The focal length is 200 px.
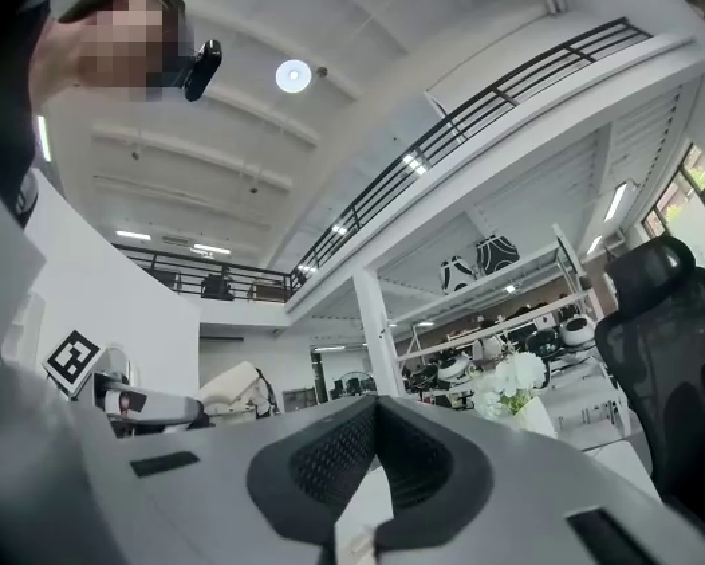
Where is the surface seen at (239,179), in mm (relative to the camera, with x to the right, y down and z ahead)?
(-3190, -2874, 5052)

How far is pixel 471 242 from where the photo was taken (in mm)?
2863

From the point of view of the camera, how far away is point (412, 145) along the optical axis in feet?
8.029

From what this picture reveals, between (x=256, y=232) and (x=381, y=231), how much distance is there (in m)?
5.909

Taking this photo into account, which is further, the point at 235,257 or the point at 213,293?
the point at 235,257

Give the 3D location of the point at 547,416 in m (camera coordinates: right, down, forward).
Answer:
(0.294, 0.205, 0.184)

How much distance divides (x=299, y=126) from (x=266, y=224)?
11.124 ft

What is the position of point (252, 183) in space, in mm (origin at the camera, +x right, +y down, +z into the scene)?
(-2878, -2824, 5281)

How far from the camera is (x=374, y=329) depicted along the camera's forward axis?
2.297 meters

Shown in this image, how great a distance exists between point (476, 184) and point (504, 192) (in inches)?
30.03

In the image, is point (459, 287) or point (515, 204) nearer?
point (459, 287)

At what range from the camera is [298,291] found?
392.3 centimetres

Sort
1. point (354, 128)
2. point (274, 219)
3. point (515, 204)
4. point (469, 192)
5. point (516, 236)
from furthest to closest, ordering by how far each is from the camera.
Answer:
point (274, 219) > point (354, 128) > point (516, 236) > point (515, 204) > point (469, 192)

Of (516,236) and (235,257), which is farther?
(235,257)

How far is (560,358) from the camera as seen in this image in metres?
0.928

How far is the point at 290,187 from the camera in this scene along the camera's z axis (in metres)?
5.694

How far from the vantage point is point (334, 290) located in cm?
309.7

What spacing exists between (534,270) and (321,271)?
9.569 feet

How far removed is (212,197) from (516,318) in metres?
7.378

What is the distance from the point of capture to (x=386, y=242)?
2346 mm

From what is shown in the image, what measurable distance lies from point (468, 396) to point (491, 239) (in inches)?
89.96

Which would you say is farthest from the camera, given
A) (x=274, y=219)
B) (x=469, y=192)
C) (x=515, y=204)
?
(x=274, y=219)

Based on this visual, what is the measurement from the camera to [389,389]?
78.55 inches
